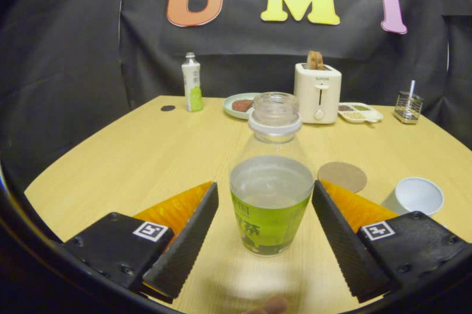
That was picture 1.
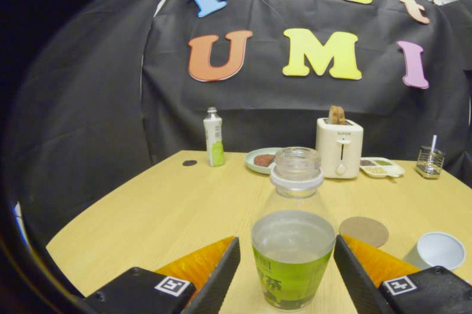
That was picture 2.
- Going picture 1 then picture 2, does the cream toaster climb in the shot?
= no
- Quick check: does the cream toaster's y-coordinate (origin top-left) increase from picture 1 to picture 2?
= yes
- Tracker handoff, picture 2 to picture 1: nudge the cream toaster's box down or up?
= up
